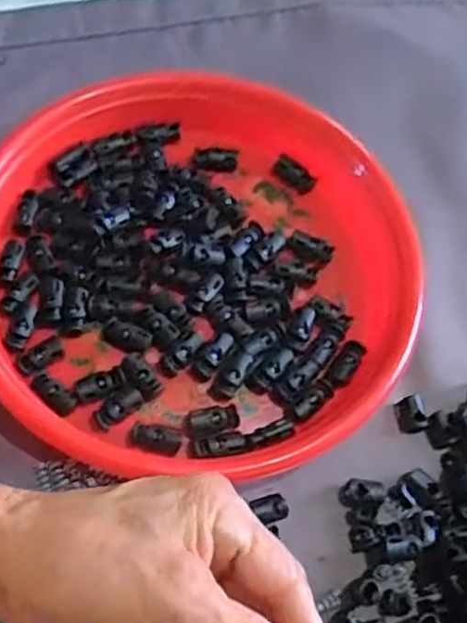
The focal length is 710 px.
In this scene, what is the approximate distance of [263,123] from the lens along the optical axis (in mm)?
467

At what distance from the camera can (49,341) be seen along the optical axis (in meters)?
0.392

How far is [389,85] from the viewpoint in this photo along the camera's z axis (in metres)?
0.528

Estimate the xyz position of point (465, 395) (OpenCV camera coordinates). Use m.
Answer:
(0.129, 0.051, 0.418)

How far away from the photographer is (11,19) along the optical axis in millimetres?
510

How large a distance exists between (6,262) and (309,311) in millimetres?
177

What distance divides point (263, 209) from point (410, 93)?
145 millimetres

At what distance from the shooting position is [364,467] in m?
0.391

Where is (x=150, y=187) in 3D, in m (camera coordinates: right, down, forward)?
(-0.052, -0.070, 0.445)

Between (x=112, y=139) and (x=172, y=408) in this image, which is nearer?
(x=172, y=408)

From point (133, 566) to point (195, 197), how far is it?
0.282 m

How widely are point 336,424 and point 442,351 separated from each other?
98 mm

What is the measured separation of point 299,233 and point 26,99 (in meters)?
0.200

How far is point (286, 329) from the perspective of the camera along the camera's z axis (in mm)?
414

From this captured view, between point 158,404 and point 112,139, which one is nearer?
point 158,404

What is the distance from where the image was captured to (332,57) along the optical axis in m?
0.531

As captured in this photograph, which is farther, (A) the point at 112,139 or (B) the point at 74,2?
(B) the point at 74,2

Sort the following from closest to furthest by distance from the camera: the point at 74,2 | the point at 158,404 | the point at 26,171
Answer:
the point at 158,404 < the point at 26,171 < the point at 74,2

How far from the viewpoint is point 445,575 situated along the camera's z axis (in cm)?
35.6

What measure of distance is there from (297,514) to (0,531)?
0.663 ft

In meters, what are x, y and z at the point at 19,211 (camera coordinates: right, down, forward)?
(-0.128, -0.056, 0.426)

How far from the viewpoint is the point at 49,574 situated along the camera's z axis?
0.665ft

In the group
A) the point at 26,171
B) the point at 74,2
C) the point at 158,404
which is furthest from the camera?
the point at 74,2
